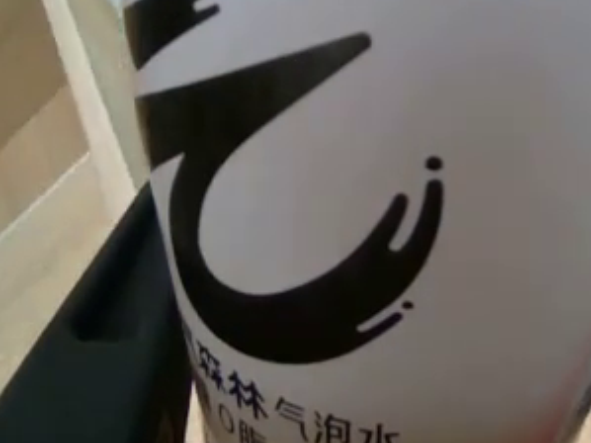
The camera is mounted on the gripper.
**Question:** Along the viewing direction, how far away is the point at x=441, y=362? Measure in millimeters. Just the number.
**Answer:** 69

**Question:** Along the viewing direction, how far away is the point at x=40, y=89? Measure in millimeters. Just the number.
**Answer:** 1199

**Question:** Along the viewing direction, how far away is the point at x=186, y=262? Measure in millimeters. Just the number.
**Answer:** 75

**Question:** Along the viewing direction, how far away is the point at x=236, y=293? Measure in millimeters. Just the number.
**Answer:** 72

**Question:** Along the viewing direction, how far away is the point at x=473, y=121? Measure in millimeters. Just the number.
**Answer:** 56

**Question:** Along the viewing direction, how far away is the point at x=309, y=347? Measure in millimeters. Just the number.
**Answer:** 71

